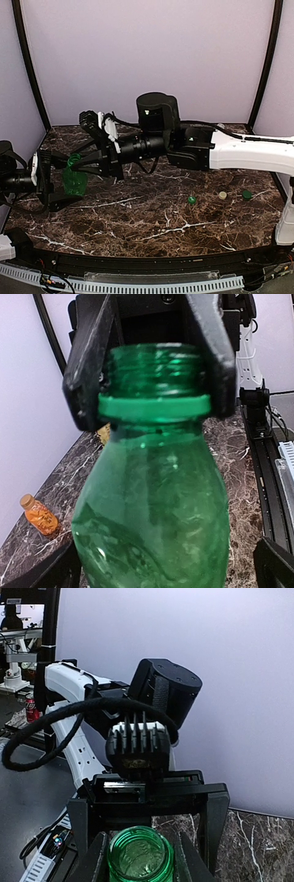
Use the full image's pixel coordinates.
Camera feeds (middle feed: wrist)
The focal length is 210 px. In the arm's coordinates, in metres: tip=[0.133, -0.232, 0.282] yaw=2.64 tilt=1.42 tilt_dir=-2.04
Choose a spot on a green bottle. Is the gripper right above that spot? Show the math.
Green bottle: at (150, 495)
Where the gripper would land: (168, 553)
Error right in the picture ≈ 0.006 m, after correcting for the viewing angle (in raw pixels, the point is left of the landing spot)
Error up in the picture ≈ -0.006 m, after correcting for the viewing angle (in raw pixels, the point is above the landing spot)
Picture right, in the arm's axes = (cos(yaw), sin(yaw)) = (cos(2.64), sin(2.64)) = (-0.877, 0.481)
Picture up, in the arm's axes = (-sin(yaw), cos(yaw)) = (-0.481, -0.877)
Move = error right × picture right + error up × picture up = 0.006 × (-0.877, 0.481) + (-0.006) × (-0.481, -0.877) = (-0.002, 0.008) m
Target = tip + move = (0.133, -0.232) + (-0.002, 0.008) = (0.131, -0.224) m
Distance to move = √((-0.002)² + 0.008²) = 0.008 m
Lined up (within 0.02 m)? 0.008 < 0.02, so yes
